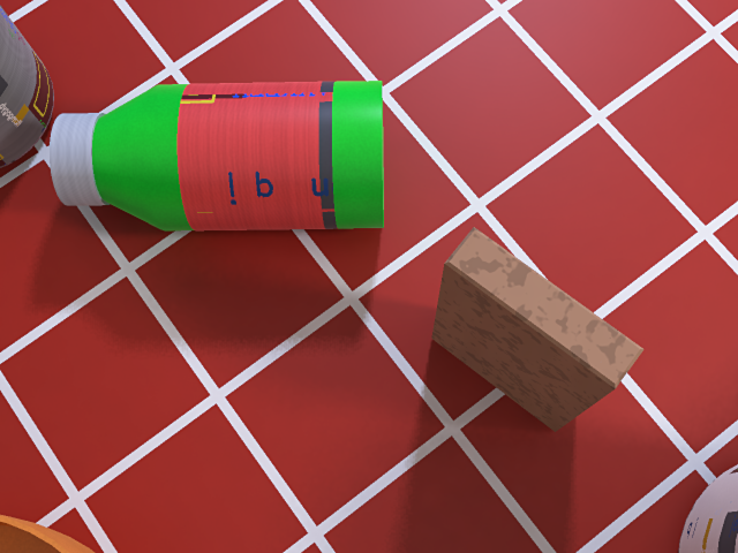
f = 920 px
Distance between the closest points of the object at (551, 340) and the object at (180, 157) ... 3 cm
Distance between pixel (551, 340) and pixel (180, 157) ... 13 cm
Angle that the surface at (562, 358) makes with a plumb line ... 0 degrees
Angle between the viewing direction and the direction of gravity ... 16 degrees
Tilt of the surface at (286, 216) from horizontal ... 76 degrees
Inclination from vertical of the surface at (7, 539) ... 90 degrees
